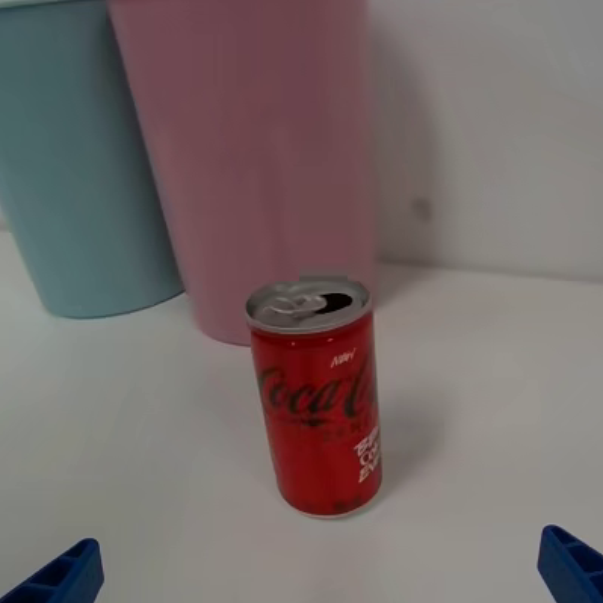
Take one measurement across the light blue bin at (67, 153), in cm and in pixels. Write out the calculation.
Actual span ≈ 21.9 cm
Edges: (19, 3), (102, 316)
Span in the image = √((102 − 19)² + (316 − 3)²) = 324 px
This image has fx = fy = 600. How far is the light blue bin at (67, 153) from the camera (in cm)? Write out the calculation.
Distance = focal length × actual span ÷ span in the image = 600 × 21.9 ÷ 324 = 40.6 cm
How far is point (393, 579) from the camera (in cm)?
24.7
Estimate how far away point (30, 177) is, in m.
0.424
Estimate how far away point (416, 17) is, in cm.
41.1
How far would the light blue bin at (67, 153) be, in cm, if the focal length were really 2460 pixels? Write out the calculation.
Distance = focal length × actual span ÷ span in the image = 2460 × 21.9 ÷ 324 = 166.3 cm
